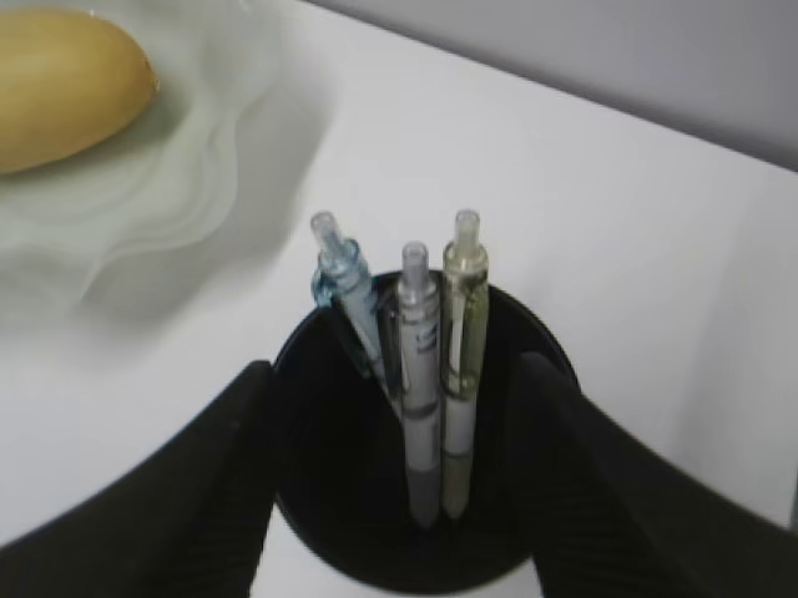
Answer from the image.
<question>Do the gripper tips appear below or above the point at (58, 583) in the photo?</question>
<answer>above</answer>
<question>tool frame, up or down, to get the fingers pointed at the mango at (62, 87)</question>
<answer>up</answer>
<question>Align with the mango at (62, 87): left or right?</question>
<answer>left</answer>
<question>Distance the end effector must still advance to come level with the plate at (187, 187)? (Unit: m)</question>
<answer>approx. 0.171 meters</answer>
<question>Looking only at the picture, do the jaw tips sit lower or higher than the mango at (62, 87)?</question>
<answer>lower</answer>
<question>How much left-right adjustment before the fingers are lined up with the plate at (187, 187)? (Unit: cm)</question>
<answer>9.0 centimeters left</answer>
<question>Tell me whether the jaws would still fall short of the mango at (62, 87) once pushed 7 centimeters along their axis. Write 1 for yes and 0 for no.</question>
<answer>1</answer>
